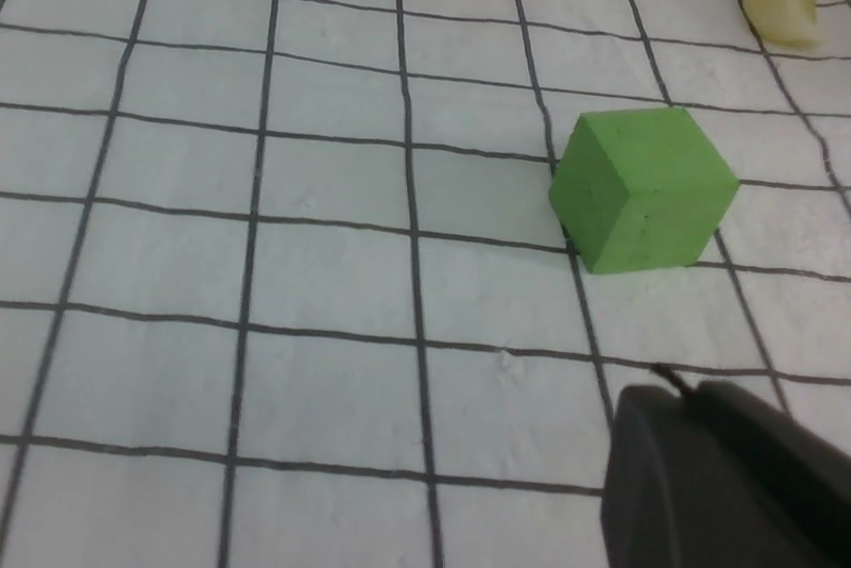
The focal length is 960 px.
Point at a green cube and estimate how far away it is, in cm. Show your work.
Pixel: (646, 184)
Edges: (549, 197), (739, 182)
Apparent size = √((739 - 549)² + (197 - 182)²) = 191 px
True size ≈ 5.7 cm
Depth = focal length × true size / apparent size = 960 × 5.7 / 191 = 28.6 cm
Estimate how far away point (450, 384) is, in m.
0.261
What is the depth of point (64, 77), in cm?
33.7
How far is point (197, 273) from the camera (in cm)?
27.9
